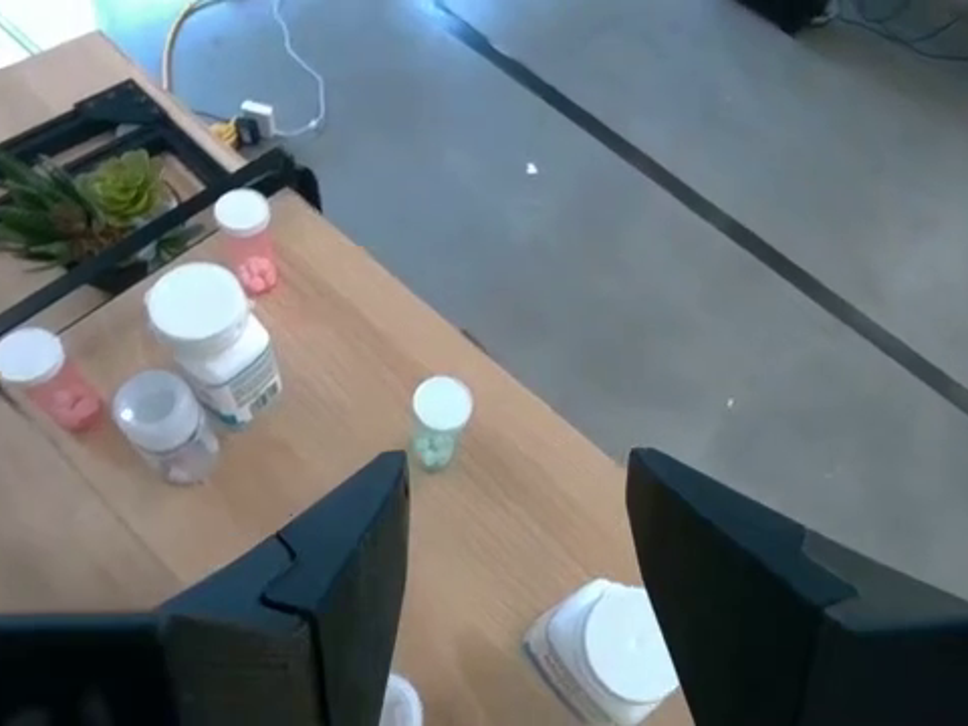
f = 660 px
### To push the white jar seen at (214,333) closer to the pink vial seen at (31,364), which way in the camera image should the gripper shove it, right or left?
left

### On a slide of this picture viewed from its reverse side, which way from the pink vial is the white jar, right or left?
left

